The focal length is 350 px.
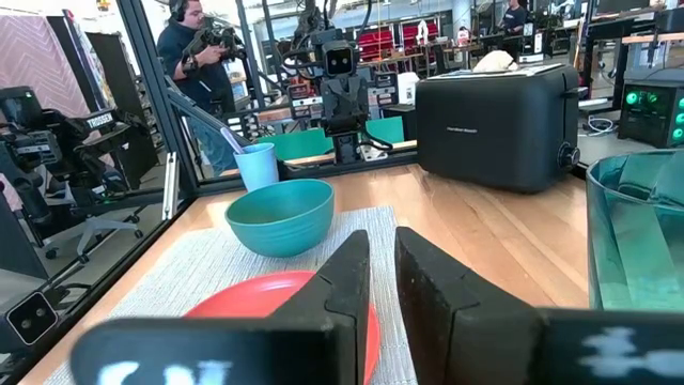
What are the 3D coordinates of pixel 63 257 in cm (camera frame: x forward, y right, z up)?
(288.3, -234.5, -54.5)

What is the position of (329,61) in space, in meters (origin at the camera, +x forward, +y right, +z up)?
(0.585, -0.020, 0.222)

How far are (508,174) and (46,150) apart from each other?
0.95 metres

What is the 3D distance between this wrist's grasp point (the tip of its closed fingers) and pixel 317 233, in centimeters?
34.5

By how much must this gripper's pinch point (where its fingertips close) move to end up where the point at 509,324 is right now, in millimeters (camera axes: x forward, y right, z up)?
(-66, 10, 2)

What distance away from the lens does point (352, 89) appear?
59.8cm

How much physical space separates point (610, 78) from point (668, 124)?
1.46 m

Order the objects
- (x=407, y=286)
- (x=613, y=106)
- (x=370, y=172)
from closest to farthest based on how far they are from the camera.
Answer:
1. (x=407, y=286)
2. (x=370, y=172)
3. (x=613, y=106)

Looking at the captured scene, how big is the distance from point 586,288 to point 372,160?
0.49 m

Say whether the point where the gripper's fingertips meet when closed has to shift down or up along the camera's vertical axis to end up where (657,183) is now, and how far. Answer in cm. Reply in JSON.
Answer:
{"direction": "up", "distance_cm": 2.4}

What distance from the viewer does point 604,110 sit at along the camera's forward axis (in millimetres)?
3906

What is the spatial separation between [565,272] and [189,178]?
72.1 centimetres

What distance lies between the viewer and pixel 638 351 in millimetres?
34

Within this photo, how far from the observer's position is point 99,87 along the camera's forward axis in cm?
361.6

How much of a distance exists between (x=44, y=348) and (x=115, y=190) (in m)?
0.53

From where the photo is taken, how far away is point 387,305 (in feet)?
1.15

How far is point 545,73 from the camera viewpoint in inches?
18.53

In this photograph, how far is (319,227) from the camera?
0.45m

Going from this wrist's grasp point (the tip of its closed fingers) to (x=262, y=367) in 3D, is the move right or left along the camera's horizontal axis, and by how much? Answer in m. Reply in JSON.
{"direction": "left", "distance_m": 0.019}

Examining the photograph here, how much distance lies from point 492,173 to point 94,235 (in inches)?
148.60

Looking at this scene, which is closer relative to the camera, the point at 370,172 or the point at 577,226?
the point at 577,226

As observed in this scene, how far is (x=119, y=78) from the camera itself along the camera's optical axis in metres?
4.29

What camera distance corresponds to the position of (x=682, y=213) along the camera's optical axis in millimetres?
146

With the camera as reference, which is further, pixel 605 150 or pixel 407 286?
pixel 605 150

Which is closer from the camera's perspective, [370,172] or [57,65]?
[370,172]

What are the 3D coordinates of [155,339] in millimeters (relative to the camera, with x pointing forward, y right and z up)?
(35, -19, -15)

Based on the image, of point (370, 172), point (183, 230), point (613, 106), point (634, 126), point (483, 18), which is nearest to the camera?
point (183, 230)
